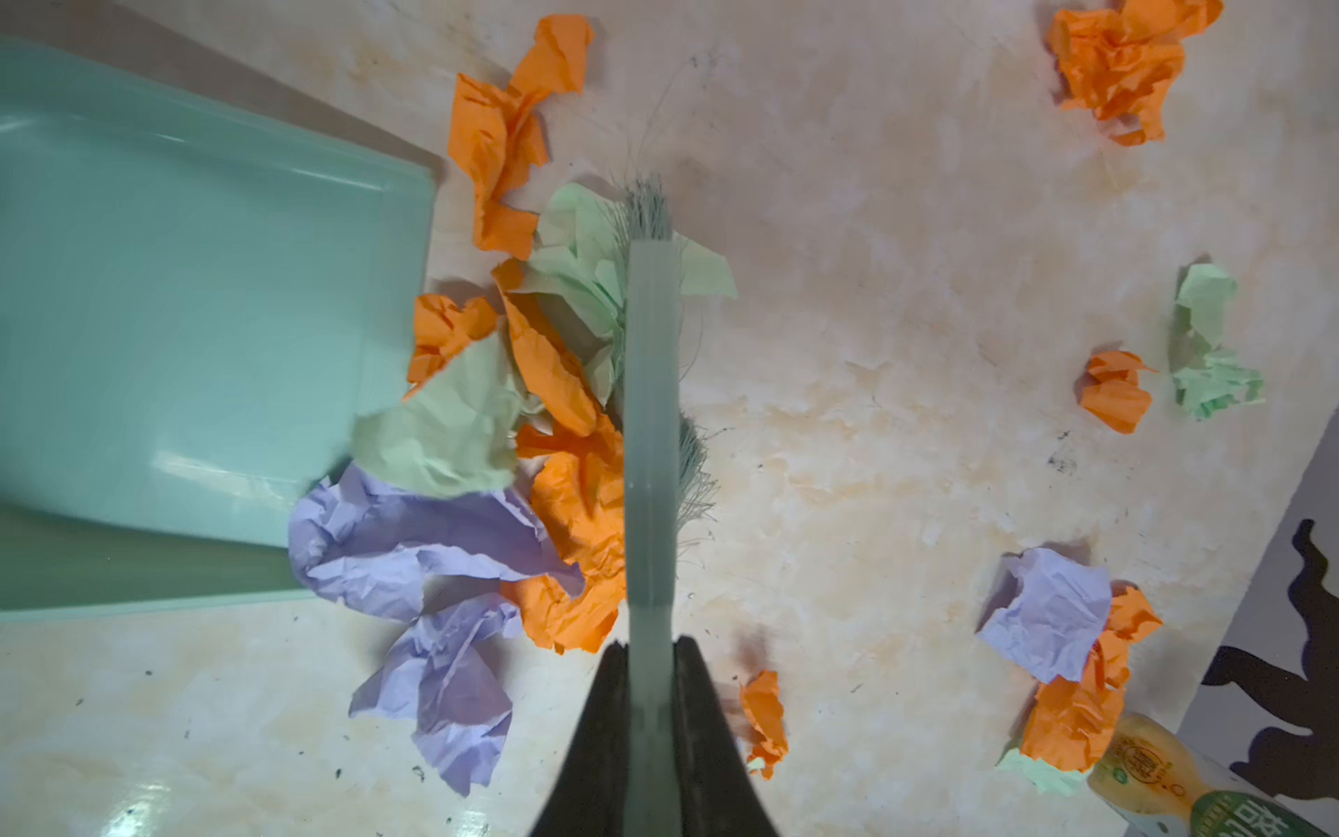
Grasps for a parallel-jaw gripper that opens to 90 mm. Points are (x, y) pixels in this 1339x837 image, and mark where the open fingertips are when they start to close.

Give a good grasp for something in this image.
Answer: [[1083, 465], [1134, 310]]

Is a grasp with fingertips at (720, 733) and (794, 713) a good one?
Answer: Yes

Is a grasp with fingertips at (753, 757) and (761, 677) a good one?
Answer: No

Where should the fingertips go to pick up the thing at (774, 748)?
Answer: [[730, 735], [789, 717]]

